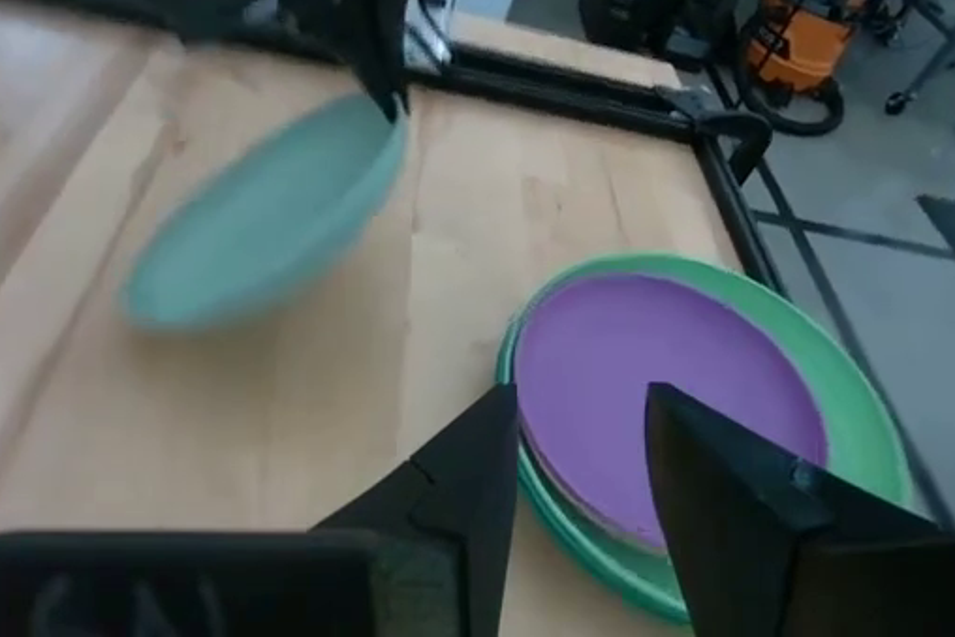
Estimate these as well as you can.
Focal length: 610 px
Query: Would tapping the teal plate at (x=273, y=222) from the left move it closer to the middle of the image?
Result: yes
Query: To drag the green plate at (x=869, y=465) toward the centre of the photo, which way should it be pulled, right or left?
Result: left
